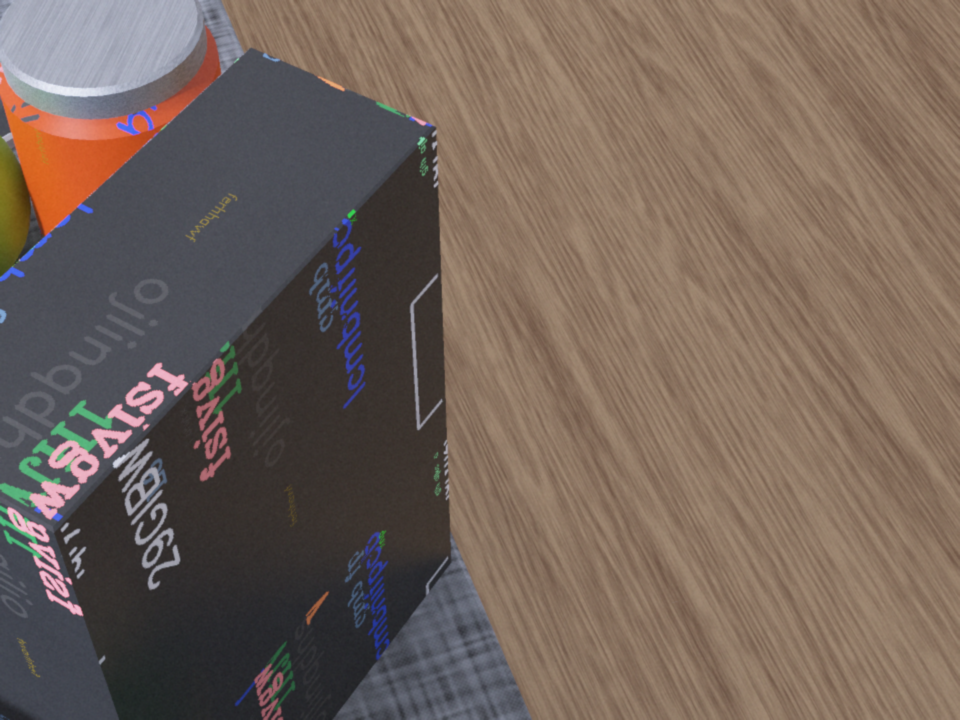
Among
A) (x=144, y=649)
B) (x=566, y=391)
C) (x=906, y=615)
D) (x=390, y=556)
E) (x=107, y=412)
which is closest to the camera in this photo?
(x=107, y=412)

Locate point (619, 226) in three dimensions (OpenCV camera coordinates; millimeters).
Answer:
(142, -136, 1760)

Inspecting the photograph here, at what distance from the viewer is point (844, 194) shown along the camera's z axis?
1.787 meters

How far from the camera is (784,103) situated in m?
1.877

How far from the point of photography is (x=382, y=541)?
21.71 inches

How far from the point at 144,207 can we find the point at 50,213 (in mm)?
245

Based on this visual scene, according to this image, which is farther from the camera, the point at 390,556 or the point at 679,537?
the point at 679,537

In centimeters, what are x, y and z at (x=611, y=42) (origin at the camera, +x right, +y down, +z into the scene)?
(14.8, -35.7, 194.3)

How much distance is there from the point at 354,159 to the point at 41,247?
3.25 inches

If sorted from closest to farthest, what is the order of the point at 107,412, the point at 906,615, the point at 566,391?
the point at 107,412
the point at 906,615
the point at 566,391

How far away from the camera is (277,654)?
0.515 m

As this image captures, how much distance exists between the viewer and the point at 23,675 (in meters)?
0.462

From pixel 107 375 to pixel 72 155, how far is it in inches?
9.92

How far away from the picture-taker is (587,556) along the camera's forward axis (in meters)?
1.505

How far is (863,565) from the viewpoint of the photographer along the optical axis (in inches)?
58.94

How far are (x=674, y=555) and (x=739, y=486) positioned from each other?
3.83 inches

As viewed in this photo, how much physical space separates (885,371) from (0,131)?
1067 millimetres

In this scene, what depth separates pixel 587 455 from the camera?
1.575m

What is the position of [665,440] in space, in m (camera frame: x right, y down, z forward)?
(0.170, 0.074, 1.585)

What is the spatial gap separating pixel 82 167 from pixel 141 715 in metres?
0.255

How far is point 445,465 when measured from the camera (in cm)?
57.3

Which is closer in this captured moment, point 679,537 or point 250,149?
point 250,149
